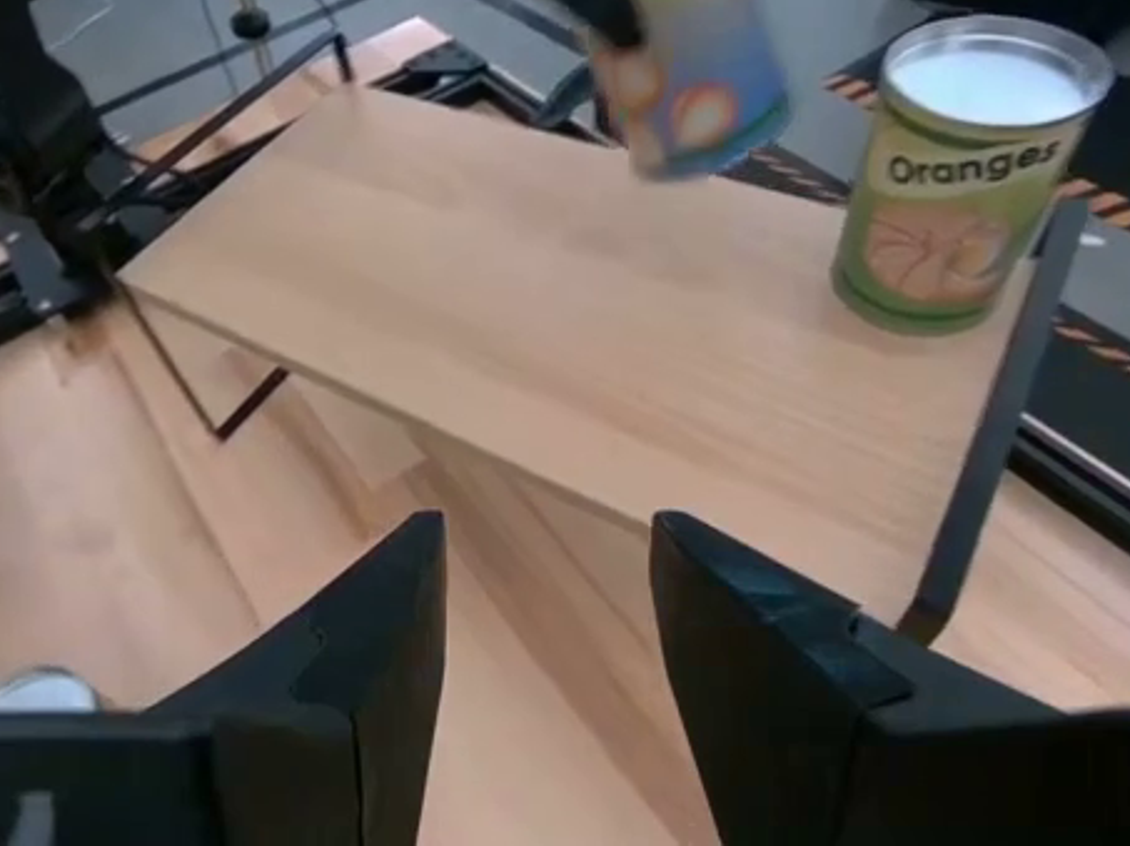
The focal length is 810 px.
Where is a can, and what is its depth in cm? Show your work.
Location: (996, 81)
Endpoints: (874, 129), (1046, 214)
Span in the image = √((1046 - 874)² + (214 - 129)²) = 192 px
True span ≈ 6.8 cm
Depth = focal length × true span / span in the image = 810 × 6.8 / 192 = 28.7 cm
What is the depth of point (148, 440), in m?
0.552
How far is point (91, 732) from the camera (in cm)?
3.5
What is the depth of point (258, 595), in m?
0.469
